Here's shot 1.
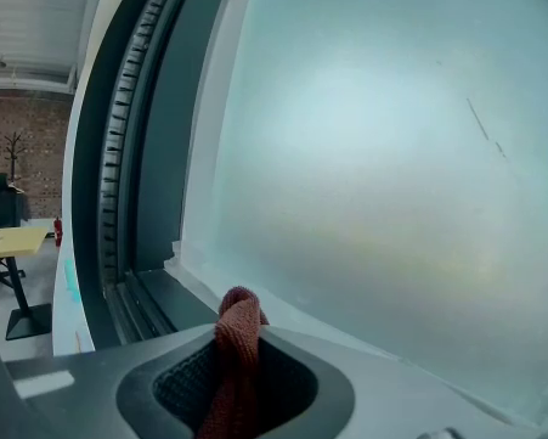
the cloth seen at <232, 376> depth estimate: 69mm.
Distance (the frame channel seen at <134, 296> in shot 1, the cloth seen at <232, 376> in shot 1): 127mm.
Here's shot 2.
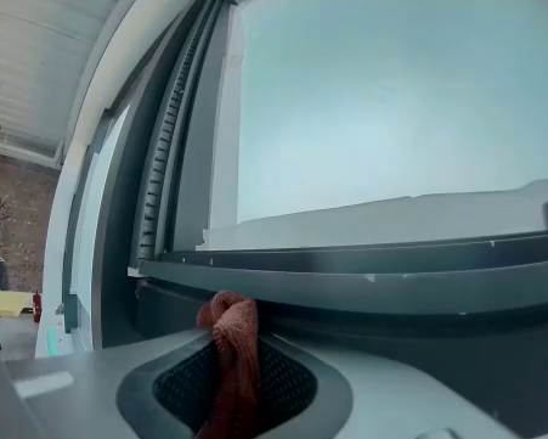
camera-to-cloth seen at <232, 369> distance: 73mm.
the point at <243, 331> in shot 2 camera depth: 80mm.
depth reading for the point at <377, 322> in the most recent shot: 69mm.
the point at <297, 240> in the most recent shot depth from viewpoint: 173mm.
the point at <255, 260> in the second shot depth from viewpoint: 115mm.
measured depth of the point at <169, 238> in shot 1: 182mm.
